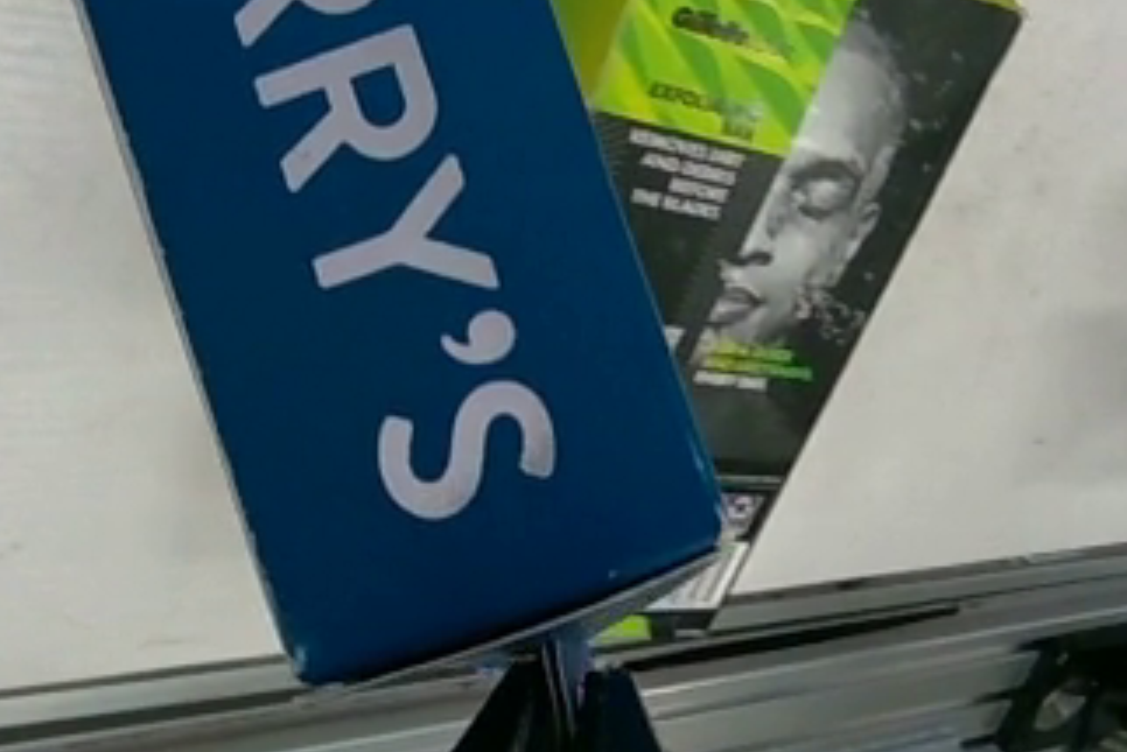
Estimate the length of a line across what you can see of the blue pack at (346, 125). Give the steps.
Physical size ≈ 3.6 cm
Opposite edges: (143, 190), (566, 55)
Size in pixels = sqrt((566 - 143)^2 + (190 - 55)^2) = 444 px
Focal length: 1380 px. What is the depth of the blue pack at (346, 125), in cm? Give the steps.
Distance from the camera = focal length * physical size / size in pixels = 1380 * 3.6 / 444 = 11.2 cm
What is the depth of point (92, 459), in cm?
32.2
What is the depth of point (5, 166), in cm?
27.1
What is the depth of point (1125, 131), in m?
0.417
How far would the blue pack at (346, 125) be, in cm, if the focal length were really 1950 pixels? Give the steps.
Distance from the camera = focal length * physical size / size in pixels = 1950 * 3.6 / 444 = 15.8 cm
